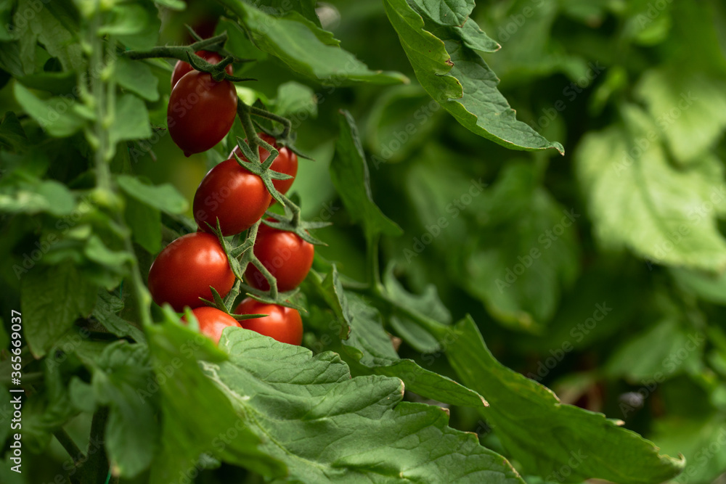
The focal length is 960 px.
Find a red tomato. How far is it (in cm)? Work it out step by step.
Pixel: (190, 271)
Opposite edges: (150, 292), (224, 253)
Size in pixels = √((224 − 150)² + (292 − 253)²) = 84 px
Physical size ≈ 3.6 cm
Distance from the camera = focal length × physical size / size in pixels = 960 × 3.6 / 84 = 41.1 cm
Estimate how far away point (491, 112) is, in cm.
41.8
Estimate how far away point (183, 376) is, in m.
0.374
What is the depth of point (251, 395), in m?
0.398
